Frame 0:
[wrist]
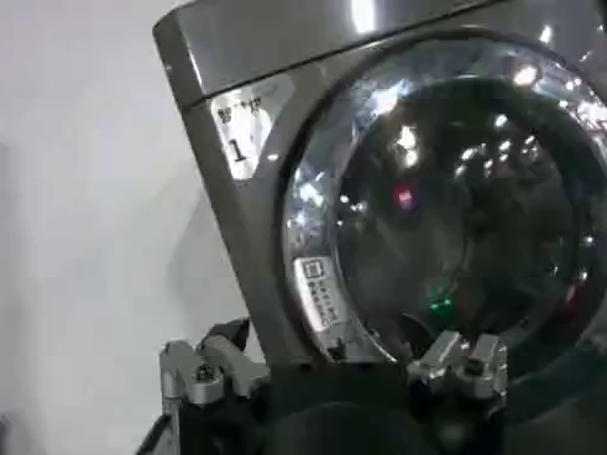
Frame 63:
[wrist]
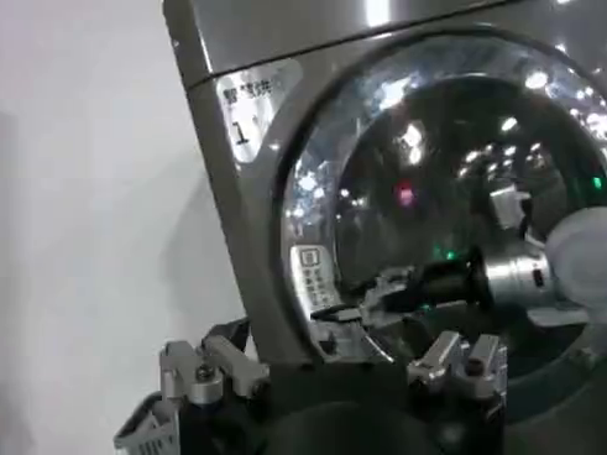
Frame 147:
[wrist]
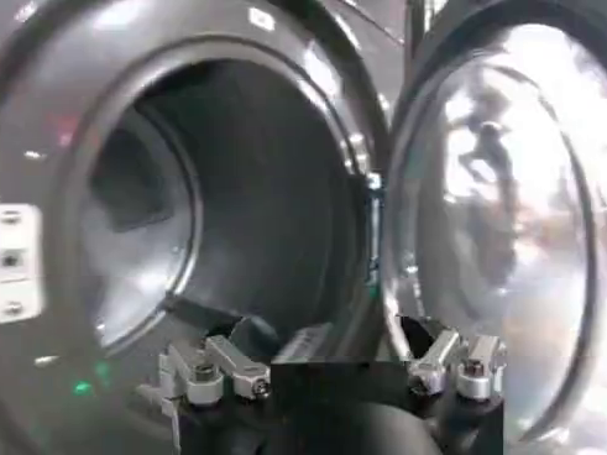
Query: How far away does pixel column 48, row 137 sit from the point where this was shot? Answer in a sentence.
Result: The z-distance from the camera to pixel column 48, row 137 is 29.8cm.
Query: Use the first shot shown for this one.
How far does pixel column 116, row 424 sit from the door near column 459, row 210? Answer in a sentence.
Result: The distance of the door near column 459, row 210 from pixel column 116, row 424 is about 116.0cm.
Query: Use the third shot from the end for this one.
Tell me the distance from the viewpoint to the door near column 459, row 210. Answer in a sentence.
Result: The range from the camera to the door near column 459, row 210 is 64.9cm.
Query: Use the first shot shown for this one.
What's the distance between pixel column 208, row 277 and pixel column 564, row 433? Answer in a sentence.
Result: Measured in 3D, the distance from pixel column 208, row 277 to pixel column 564, row 433 is 95.5cm.
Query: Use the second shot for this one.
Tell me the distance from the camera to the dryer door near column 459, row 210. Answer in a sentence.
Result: The image puts the dryer door near column 459, row 210 at a depth of 60.5cm.
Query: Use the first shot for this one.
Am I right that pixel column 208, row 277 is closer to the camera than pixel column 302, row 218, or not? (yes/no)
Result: No
